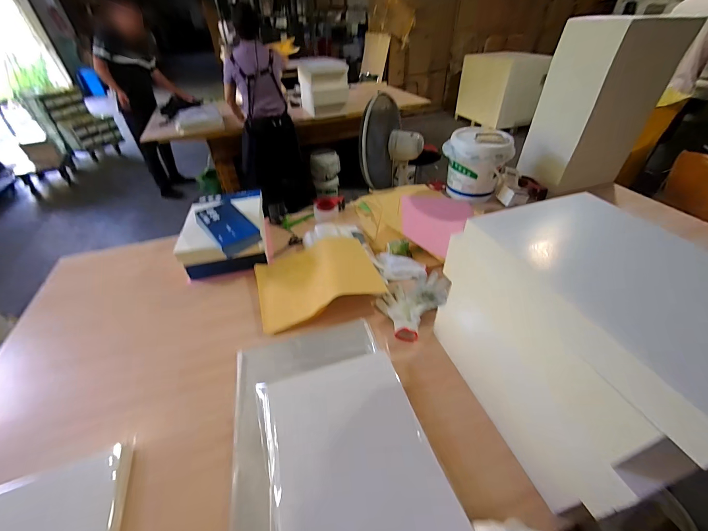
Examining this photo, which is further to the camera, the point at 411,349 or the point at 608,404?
the point at 411,349

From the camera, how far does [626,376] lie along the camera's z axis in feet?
1.16

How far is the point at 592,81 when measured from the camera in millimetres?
1152

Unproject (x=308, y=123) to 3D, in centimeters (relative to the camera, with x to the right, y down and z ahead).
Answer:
(-35.6, -110.8, 235.0)

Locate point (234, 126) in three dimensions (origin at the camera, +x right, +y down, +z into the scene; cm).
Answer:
(-87.4, -101.4, 220.1)

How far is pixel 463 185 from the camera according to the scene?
1.28 m

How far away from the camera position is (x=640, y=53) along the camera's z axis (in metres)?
1.05

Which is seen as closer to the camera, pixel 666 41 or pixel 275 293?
pixel 275 293

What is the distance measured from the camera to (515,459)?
579mm

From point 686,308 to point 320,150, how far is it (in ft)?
8.10

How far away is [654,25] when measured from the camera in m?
1.04

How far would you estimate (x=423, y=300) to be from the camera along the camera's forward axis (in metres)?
0.88

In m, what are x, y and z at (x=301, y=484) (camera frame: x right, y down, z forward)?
(-0.091, 0.381, 0.524)

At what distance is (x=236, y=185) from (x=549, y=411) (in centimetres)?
245.1

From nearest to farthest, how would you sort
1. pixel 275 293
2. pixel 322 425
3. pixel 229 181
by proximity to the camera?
1. pixel 322 425
2. pixel 275 293
3. pixel 229 181

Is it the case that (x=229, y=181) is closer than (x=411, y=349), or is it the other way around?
(x=411, y=349)

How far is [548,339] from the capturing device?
1.520 ft

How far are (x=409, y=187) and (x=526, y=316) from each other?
1021 mm

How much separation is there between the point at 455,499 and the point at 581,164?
4.758 feet

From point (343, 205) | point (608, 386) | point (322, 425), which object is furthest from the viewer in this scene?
point (343, 205)

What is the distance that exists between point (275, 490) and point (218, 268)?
2.294 ft

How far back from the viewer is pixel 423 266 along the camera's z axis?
99.5cm

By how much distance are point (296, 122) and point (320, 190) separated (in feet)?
1.92
